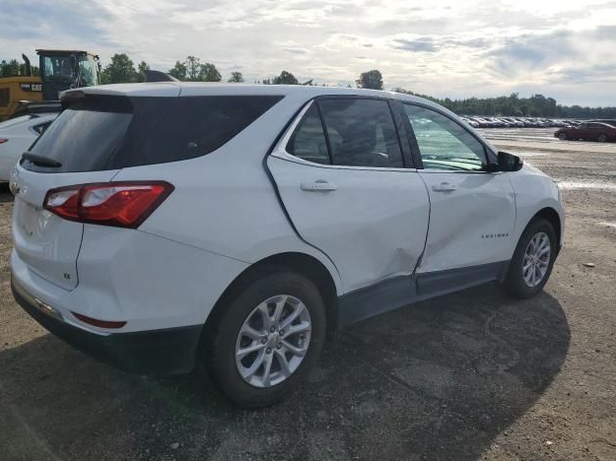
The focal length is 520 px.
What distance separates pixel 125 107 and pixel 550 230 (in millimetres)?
3919

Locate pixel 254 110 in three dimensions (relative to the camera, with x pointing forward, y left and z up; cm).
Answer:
(283, 29, 65)

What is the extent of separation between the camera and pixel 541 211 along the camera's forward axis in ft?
15.4

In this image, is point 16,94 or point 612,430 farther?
point 16,94

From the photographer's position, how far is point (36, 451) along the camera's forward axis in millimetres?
2517

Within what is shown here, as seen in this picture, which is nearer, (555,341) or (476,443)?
(476,443)

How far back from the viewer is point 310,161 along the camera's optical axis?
2.96m

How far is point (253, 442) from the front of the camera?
2651 millimetres

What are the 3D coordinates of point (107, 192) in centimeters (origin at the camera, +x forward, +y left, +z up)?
(233, 90, 17)

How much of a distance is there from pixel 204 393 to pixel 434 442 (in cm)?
132

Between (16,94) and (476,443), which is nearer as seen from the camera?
(476,443)

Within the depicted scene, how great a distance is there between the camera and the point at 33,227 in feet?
8.87

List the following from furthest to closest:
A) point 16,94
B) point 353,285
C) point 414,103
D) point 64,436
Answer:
point 16,94 > point 414,103 > point 353,285 > point 64,436

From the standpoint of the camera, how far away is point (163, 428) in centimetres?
273

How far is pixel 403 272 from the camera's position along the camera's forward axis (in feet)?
11.6

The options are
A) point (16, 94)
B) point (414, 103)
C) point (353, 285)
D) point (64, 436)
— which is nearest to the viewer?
point (64, 436)

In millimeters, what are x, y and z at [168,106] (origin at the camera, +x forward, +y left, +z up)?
(2571, 692, 612)

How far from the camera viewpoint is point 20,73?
175 feet

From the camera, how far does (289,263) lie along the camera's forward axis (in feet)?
9.49

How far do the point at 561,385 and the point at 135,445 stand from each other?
259cm

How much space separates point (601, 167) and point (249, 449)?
18193 millimetres

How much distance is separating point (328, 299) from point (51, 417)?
1.66 m

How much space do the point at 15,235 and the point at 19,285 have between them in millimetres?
314
